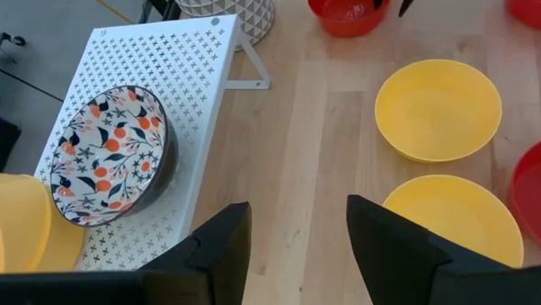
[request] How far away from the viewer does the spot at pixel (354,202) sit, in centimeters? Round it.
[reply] ~10 cm
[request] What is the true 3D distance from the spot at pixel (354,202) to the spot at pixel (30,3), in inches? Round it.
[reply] ~136 in
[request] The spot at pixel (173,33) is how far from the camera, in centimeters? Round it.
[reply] ~35 cm
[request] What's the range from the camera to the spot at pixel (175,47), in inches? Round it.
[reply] ~14 in
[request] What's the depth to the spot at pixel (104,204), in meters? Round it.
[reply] ~0.25 m
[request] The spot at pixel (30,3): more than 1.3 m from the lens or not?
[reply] yes
